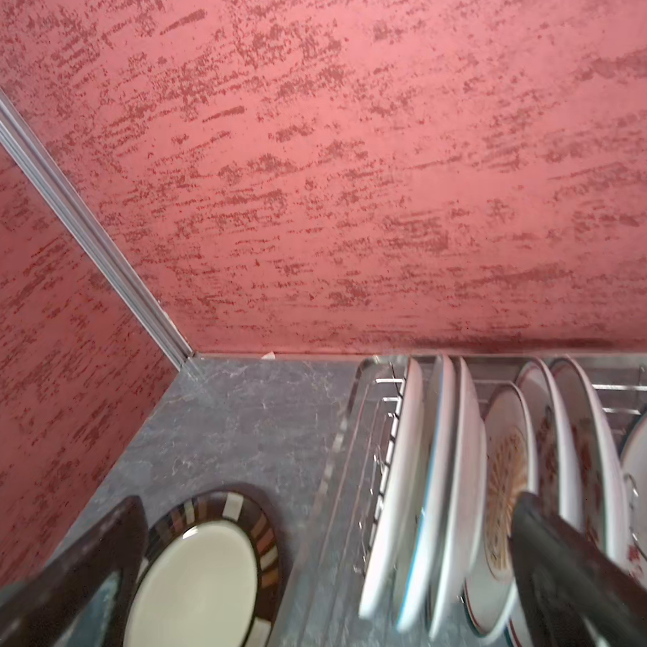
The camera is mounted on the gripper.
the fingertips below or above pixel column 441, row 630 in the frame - above
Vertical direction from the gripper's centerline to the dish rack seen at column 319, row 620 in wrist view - down
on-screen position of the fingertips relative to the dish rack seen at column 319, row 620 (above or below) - above
